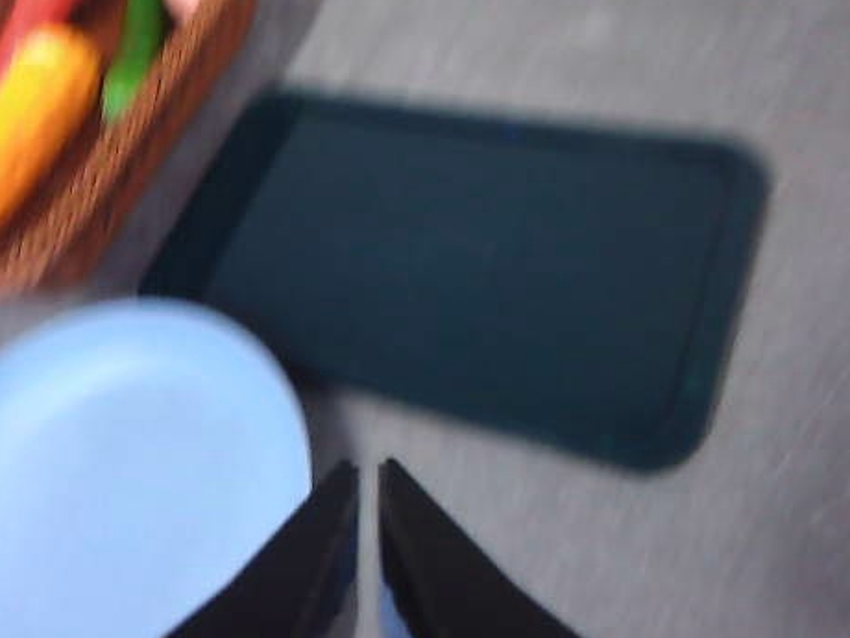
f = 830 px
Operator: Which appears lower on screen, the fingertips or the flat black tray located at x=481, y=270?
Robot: The fingertips
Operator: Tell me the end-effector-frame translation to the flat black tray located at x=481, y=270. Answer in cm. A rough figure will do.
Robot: Right: 5cm, then down: 6cm, then forward: 25cm
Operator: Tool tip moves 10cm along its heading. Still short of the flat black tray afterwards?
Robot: Yes
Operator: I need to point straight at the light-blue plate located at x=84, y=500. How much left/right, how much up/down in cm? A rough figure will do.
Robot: Left: 12cm, then down: 15cm
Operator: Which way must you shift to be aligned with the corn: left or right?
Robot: Left
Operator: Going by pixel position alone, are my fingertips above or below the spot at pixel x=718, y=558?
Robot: Above
